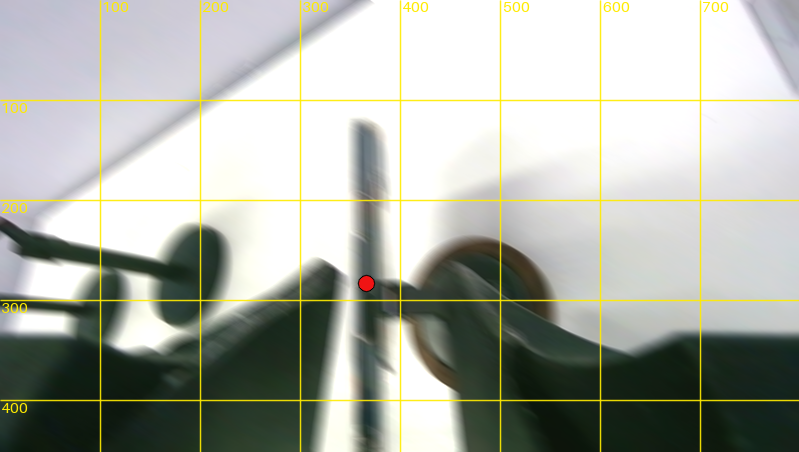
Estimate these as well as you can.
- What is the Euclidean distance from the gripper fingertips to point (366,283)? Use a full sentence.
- The gap from the gripper tips to point (366,283) is around 0.012 m.
